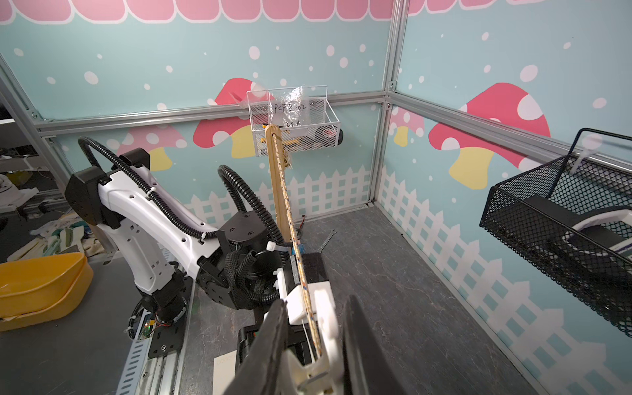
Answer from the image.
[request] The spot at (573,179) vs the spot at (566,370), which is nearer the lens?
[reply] the spot at (573,179)
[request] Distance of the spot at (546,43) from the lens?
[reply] 39.3cm
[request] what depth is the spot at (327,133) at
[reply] 65.6cm
